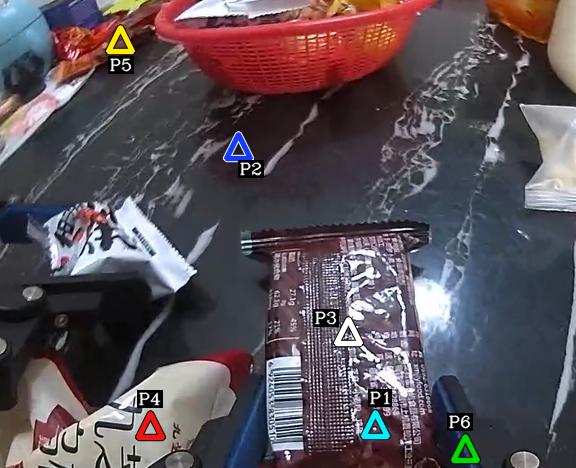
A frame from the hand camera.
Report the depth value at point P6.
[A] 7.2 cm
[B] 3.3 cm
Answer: [A]
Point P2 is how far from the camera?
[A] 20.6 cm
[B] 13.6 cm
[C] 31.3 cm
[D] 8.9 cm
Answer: [A]
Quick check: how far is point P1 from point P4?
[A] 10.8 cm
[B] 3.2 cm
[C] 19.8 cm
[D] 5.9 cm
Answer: [D]
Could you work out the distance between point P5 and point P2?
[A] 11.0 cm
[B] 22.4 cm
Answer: [B]
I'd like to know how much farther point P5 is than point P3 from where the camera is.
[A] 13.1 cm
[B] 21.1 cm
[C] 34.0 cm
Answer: [B]
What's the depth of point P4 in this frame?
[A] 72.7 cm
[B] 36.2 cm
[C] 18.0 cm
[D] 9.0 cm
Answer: [D]
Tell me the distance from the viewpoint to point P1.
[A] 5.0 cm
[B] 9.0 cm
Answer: [B]
